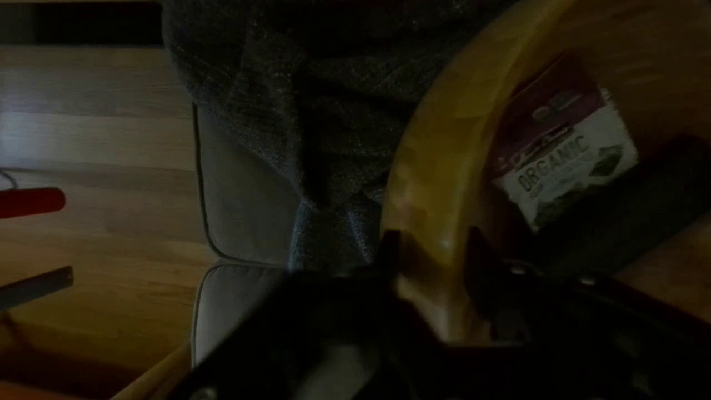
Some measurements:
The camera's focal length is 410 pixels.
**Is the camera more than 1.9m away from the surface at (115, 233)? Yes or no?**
No.

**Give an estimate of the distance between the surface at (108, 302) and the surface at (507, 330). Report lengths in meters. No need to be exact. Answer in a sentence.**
Measured point to point, the surface at (108, 302) and the surface at (507, 330) are 1.14m apart.

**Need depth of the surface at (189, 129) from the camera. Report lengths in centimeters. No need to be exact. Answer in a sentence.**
From where the picture was taken, the surface at (189, 129) is about 89cm away.

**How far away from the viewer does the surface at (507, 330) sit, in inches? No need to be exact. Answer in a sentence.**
The z-distance from the camera to the surface at (507, 330) is 5in.

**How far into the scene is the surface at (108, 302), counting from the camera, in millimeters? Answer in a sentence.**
The range from the camera to the surface at (108, 302) is 1020mm.

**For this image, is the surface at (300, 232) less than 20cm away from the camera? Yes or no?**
No.

